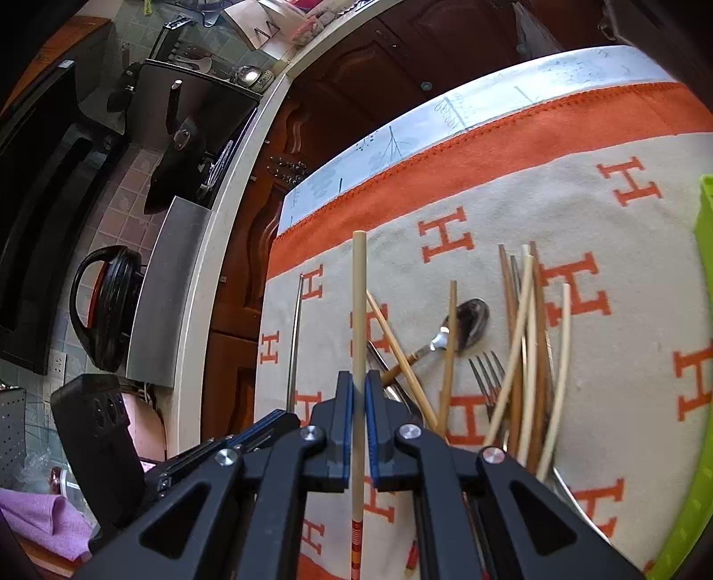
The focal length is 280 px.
From this vantage point, how far off is pixel (481, 175)? (Unit: centimeters)
=> 20.4 cm
From this vantage point, how far off is pixel (515, 379)? (Unit: centimeters)
=> 14.4 cm
From this vantage point, how far off is pixel (450, 139)? (Unit: centimeters)
=> 23.4 cm
